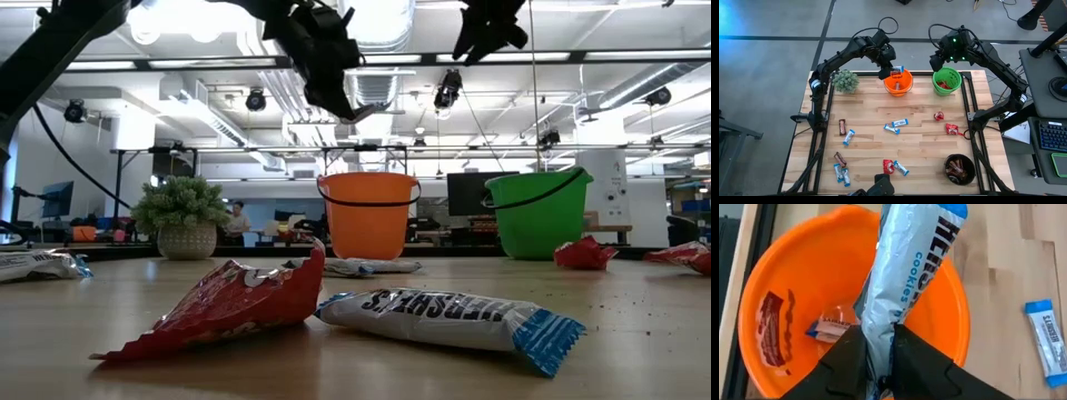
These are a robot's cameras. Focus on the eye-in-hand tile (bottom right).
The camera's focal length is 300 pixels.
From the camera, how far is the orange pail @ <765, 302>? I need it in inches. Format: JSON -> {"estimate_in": 9.0}
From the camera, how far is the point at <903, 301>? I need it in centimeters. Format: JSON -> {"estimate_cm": 10.1}
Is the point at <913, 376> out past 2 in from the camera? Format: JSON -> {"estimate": true}
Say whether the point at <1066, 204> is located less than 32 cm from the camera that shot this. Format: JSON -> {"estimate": false}
